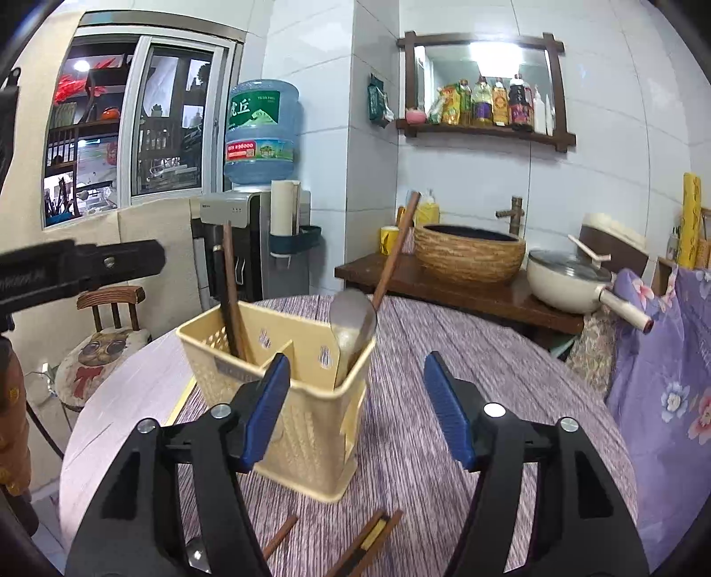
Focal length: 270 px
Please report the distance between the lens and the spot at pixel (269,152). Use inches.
30.7
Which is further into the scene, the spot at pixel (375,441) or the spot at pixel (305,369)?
spot at pixel (375,441)
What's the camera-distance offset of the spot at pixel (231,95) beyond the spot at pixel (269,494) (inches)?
20.3
